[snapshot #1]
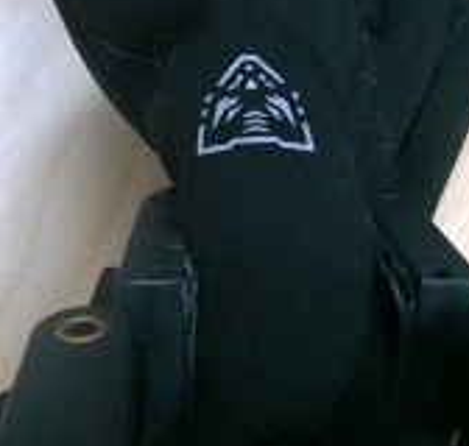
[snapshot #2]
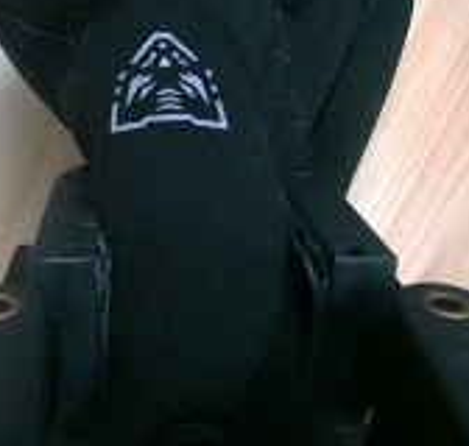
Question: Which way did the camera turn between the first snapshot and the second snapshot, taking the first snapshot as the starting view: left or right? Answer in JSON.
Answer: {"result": "right"}

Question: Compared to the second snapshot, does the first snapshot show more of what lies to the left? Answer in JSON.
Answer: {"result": "yes"}

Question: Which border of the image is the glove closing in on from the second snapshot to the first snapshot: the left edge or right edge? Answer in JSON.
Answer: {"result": "right edge"}

